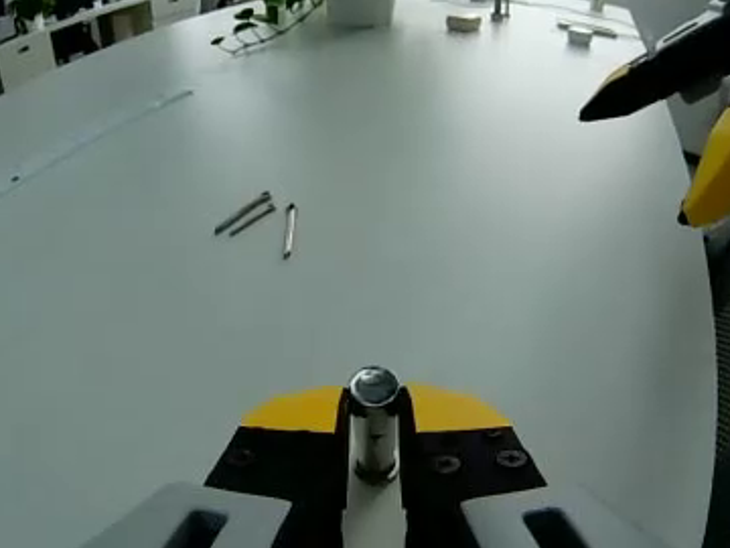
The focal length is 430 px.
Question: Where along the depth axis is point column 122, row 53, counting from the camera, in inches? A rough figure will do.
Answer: 28 in, roughly.

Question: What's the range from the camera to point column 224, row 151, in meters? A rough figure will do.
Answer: 0.35 m or so.

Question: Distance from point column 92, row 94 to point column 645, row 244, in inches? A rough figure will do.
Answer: Straight line: 28 in.

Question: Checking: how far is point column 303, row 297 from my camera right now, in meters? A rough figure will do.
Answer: Maybe 0.23 m.

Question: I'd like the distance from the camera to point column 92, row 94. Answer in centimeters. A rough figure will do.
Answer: It's roughly 52 cm from the lens.

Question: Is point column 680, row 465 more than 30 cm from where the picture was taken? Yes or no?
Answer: no

